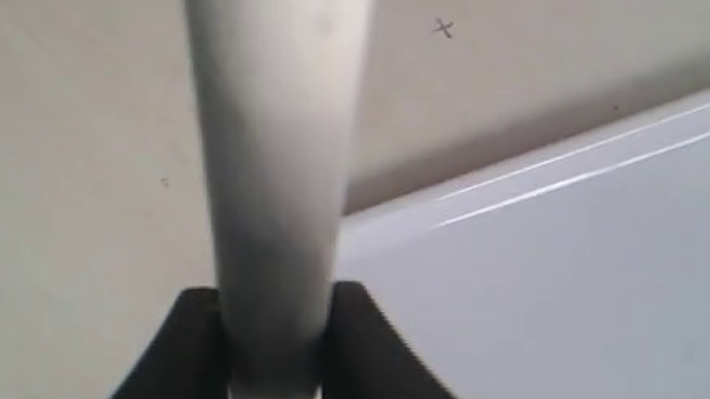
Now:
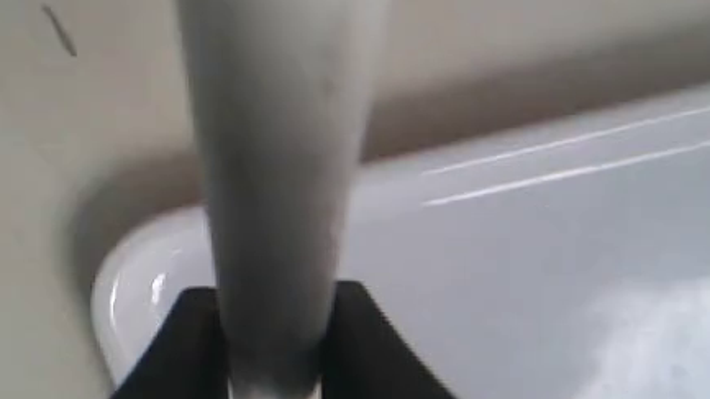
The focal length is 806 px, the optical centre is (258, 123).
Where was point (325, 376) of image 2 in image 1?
on the gripper
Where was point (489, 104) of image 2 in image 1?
[478, 160]
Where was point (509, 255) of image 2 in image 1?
[509, 260]
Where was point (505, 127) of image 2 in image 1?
[490, 173]
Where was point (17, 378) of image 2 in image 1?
hidden
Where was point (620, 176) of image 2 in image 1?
[569, 199]
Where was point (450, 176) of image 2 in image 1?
[460, 206]
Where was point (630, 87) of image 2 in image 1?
[562, 142]
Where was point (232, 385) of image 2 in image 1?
moved
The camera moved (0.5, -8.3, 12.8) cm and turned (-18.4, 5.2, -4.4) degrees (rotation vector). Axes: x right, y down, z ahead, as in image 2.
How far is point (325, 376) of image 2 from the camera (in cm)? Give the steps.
Same point in image 1: it moves with the camera, so can't triangulate
Estimated depth: about 10.5 cm
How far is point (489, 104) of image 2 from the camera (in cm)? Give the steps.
Same point in image 1: (478, 160)
Lens distortion: small
Without the rotation = (478, 160) rotated by (18.4, -5.2, 4.4) degrees = (413, -88)
Disparity in y = -88 - 104 = -192 px
Pixels from centre = -88 - 123 = -211 px
Depth = (focal length * move down - pixels from centre * move ahead) / disparity = (806 * (-8.3) - (-211) * 12.8) / (-192) = (-6689.8 - (-2700.8)) / (-192) = -3989 / (-192) = 20.8 cm
